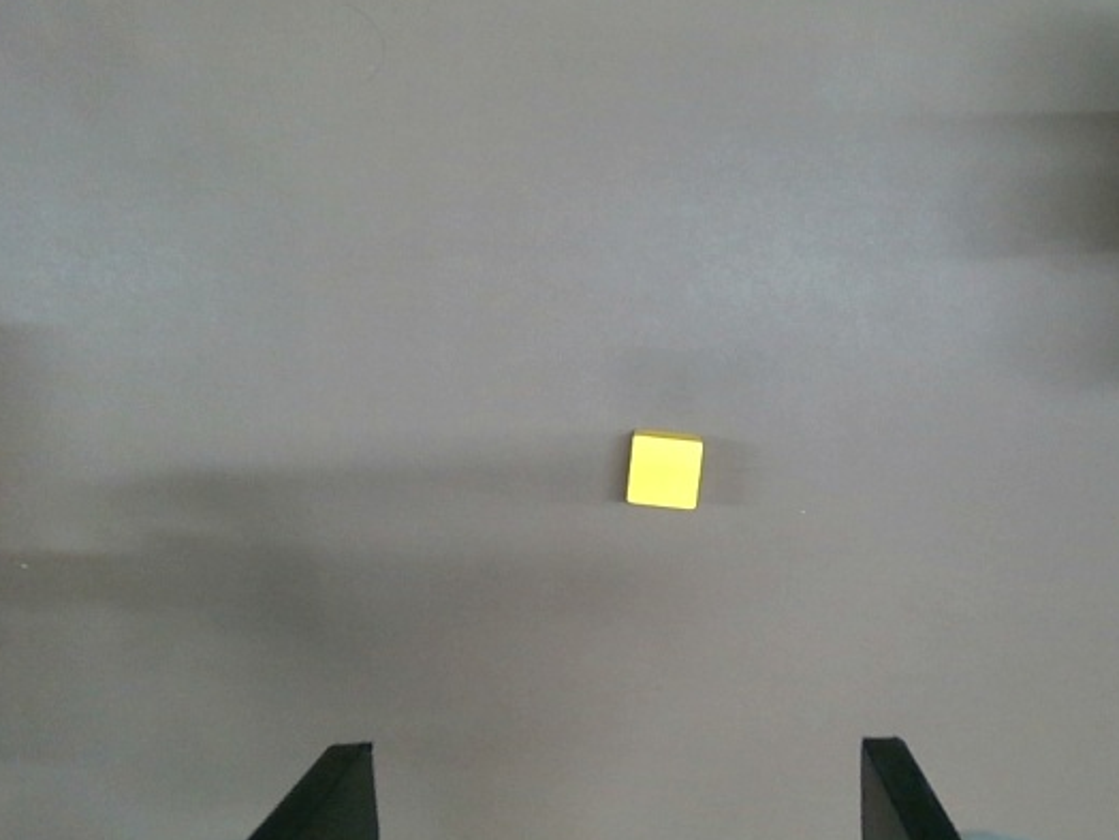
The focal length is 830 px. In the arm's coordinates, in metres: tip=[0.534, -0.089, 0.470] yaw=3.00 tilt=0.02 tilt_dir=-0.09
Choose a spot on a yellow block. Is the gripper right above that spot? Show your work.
Yellow block: at (665, 460)
Where the gripper would land: (666, 468)
Offset right in the picture ~ -0.001 m
Offset up in the picture ~ 0.006 m
Picture right, in the arm's axes = (cos(yaw), sin(yaw)) = (cos(3.00), sin(3.00)) = (-0.990, 0.141)
Picture up, in the arm's axes = (-sin(yaw), cos(yaw)) = (-0.141, -0.990)
Move = offset right * picture right + offset up * picture up = -0.001 * (-0.990, 0.141) + 0.006 * (-0.141, -0.990) = (0.000, -0.006) m
New position = tip + move = (0.534, -0.089) + (0.000, -0.006) = (0.534, -0.095) m
Distance to move = sqrt(0.000**2 + (-0.006)**2) = 0.006 m
Lined up (within 0.02 m)? 0.006 < 0.02, so yes
